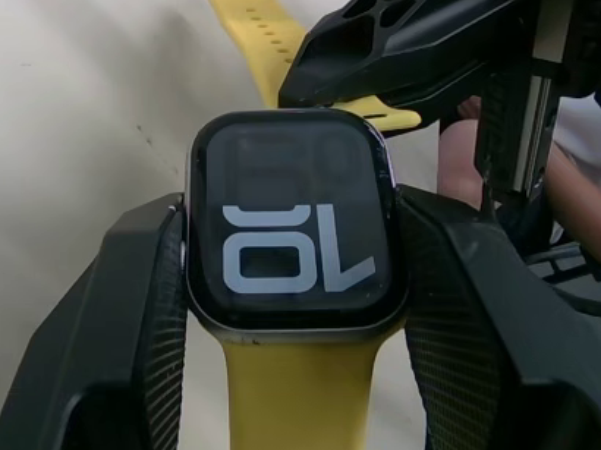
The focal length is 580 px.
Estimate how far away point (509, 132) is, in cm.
16.2
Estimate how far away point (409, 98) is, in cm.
12.1
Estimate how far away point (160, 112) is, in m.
0.173
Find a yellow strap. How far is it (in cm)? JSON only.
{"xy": [299, 397], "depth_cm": 8.7}
